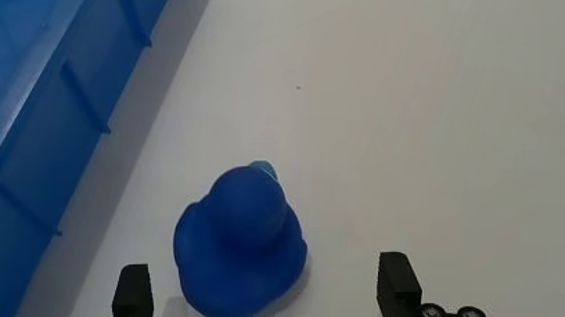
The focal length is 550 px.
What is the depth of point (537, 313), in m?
0.197
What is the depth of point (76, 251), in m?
0.212
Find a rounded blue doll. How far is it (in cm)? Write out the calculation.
Location: (240, 247)
Edges: (178, 273), (295, 216)
Apparent size = √((295 - 178)² + (273 - 216)²) = 130 px
True size ≈ 4.5 cm
Distance from the camera = focal length · true size / apparent size = 550 · 4.5 / 130 = 19.0 cm
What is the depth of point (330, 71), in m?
0.249
